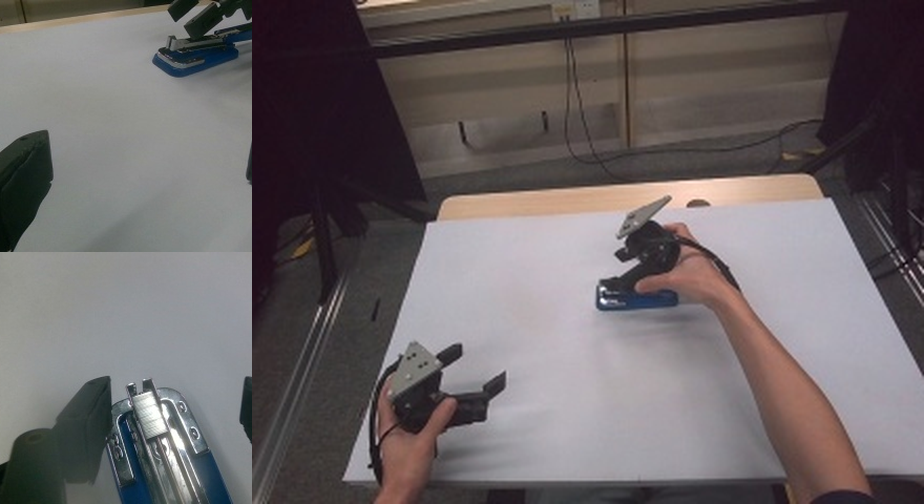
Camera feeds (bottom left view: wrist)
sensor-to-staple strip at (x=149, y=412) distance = 11.8 centimetres
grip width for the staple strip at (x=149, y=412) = 1.2 centimetres
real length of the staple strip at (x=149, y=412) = 2.3 centimetres
